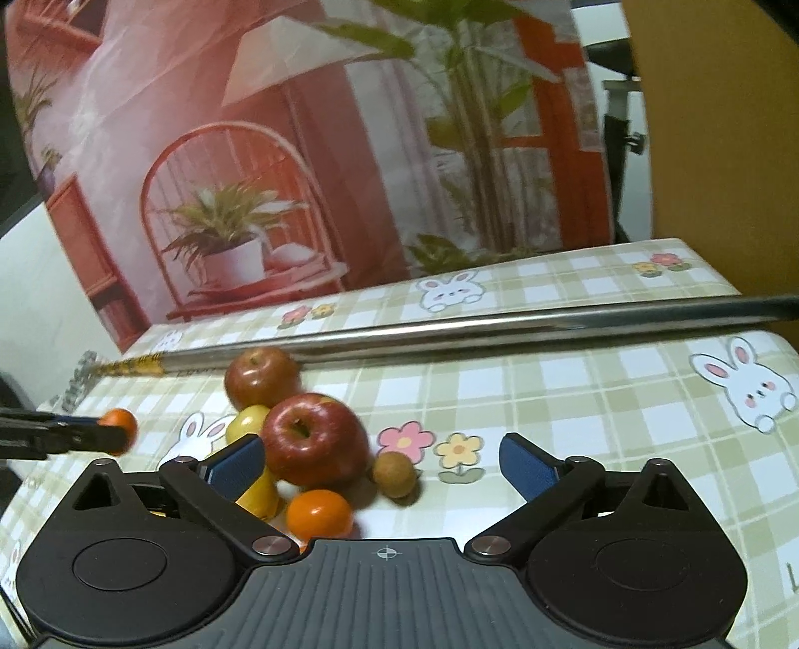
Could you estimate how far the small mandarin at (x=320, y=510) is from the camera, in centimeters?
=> 19.1 cm
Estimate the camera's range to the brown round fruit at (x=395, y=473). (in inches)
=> 8.4 in
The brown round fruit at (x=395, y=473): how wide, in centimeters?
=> 2.8 cm
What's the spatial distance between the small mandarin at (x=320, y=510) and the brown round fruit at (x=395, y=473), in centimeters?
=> 4.9 cm
